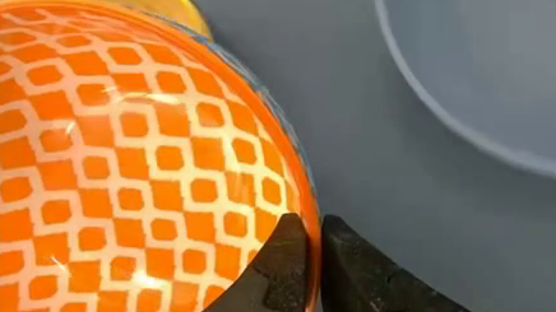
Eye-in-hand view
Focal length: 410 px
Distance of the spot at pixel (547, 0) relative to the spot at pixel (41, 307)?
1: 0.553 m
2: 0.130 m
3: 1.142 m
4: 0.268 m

4

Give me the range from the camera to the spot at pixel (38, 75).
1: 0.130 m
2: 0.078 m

1

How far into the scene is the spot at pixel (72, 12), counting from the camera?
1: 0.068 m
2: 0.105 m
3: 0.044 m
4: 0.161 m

2

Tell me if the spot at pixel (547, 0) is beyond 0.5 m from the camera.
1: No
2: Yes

1

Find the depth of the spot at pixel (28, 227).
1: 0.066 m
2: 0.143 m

2

